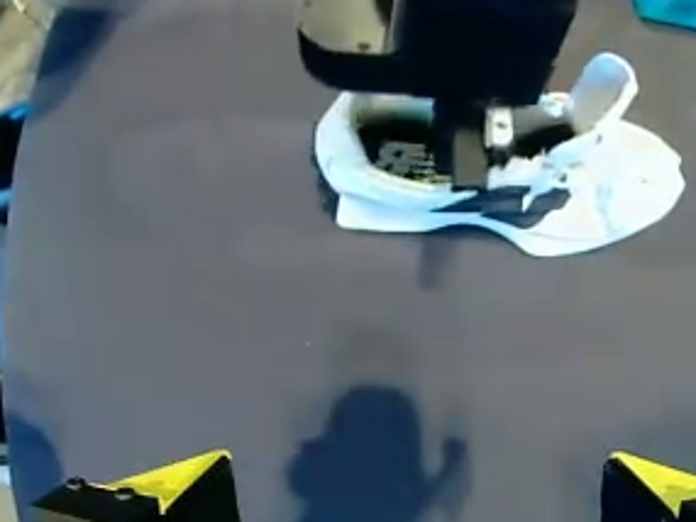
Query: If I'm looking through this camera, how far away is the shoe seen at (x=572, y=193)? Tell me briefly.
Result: Roughly 340 millimetres from the viewpoint.
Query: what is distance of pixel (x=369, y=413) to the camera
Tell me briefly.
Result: 378 millimetres or so.
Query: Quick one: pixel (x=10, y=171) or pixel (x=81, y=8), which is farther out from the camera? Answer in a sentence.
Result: Pixel (x=10, y=171) is further.
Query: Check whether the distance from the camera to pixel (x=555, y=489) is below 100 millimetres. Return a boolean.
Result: False
